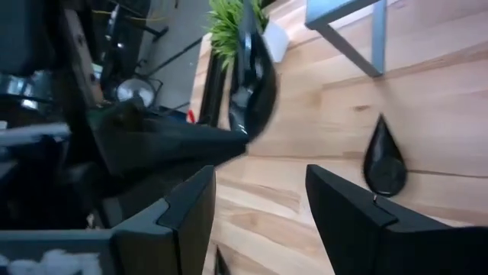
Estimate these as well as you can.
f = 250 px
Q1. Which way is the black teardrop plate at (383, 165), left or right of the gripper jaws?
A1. Relative to the gripper, the black teardrop plate at (383, 165) is on the right.

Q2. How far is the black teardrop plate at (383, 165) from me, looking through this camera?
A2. In this image, the depth of the black teardrop plate at (383, 165) is roughly 29.3 cm.

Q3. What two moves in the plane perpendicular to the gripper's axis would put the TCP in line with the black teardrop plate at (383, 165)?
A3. Aligning the claw with the black teardrop plate at (383, 165) in the tool frame takes 15.7 cm right and 8.0 cm down.

